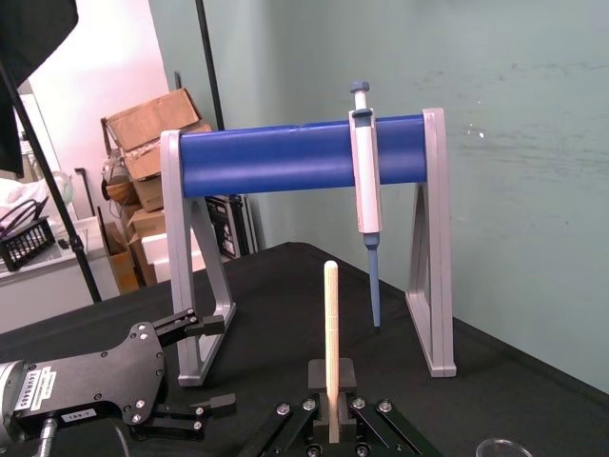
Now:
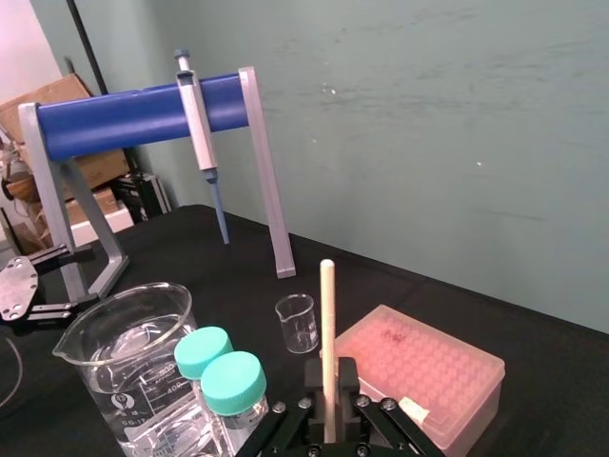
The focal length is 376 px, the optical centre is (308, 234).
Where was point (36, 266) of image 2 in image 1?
[161, 337]
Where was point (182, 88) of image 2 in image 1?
[356, 129]
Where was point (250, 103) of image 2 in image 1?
[433, 154]
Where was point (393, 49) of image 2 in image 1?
[585, 93]
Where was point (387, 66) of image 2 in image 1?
[570, 113]
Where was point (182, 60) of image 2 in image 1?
[359, 95]
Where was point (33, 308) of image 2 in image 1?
[158, 409]
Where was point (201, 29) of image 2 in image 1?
[324, 54]
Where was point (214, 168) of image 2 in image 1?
[378, 233]
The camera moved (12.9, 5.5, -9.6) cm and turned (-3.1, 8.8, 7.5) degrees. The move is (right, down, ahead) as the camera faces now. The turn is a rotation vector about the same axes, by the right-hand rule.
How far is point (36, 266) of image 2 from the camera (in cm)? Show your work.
Same point in image 1: (161, 337)
Lens distortion: small
Corrected for the turn = (161, 337) rotated by (3.1, -8.8, -7.5) degrees = (107, 345)
Shift in y = 345 - 266 = 79 px
Pixels from centre = 345 - 234 = 111 px
Depth = (focal length * move down - pixels from centre * move ahead) / shift = (376 * 5.5 - 111 * (-9.6)) / 79 = (2068 - (-1065.6)) / 79 = 3133.6 / 79 = 39.7 cm
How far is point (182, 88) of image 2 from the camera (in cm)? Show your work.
Same point in image 1: (356, 129)
Lens distortion: small
Corrected for the turn = (356, 129) rotated by (3.1, -8.8, -7.5) degrees = (283, 106)
Shift in x = 283 - 182 = 101 px
Pixels from centre = 283 - 308 = -25 px
Depth = (focal length * move right - pixels from centre * move ahead) / shift = (376 * 12.9 - (-25) * (-9.6)) / 101 = (4850.4 - 240) / 101 = 4610.4 / 101 = 45.6 cm
